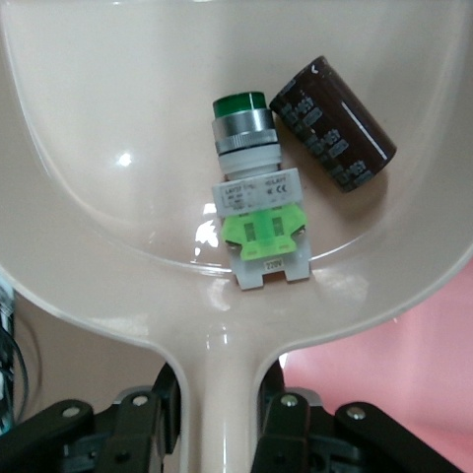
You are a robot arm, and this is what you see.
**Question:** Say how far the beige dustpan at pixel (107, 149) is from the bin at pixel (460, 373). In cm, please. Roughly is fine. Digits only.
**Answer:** 38

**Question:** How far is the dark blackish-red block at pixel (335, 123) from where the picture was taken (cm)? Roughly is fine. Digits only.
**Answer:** 18

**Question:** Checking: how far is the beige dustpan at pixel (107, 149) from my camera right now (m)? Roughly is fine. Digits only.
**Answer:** 0.21

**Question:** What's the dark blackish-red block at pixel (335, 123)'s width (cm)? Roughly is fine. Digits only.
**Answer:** 3

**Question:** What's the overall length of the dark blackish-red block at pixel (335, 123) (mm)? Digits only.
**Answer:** 60

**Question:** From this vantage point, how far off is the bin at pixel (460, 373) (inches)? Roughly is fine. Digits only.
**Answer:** 15

